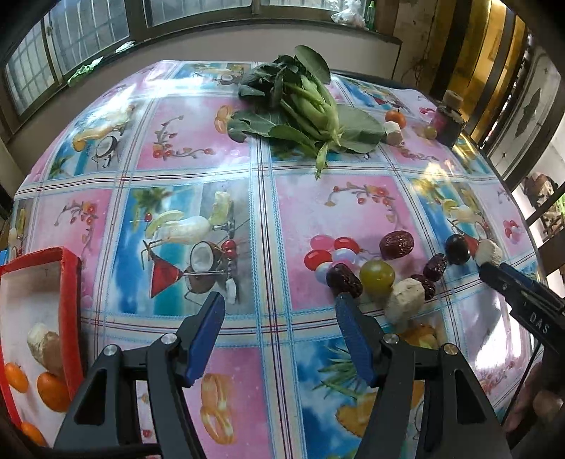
Who's closer to the camera, the white chunk seen at <405, 300> or the dark plum seen at <457, 249>? Format: JSON
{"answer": "white chunk"}

depth from camera for the table seen at <198, 148>
Use cm. Format: JSON
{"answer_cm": 19.9}

Looking at this photo, what's the depth of the green grape seen at <377, 275> (cm)? Format: JSON
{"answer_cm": 12.6}

